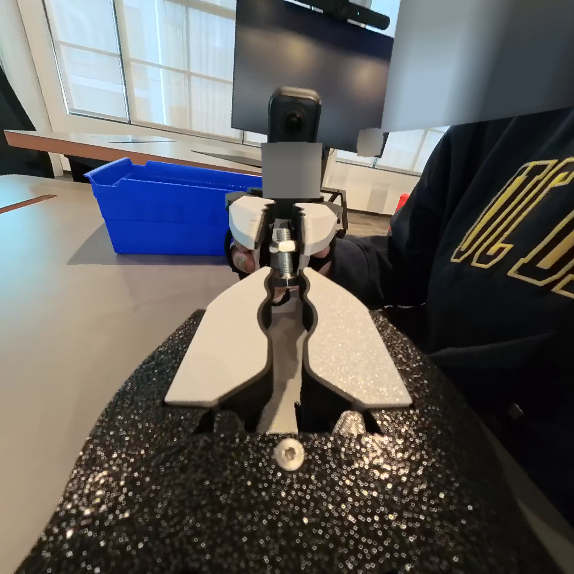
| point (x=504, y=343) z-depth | 0.178 m. |
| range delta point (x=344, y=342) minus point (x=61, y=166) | -3.155 m. |
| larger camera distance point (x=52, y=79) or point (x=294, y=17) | Point (x=52, y=79). |
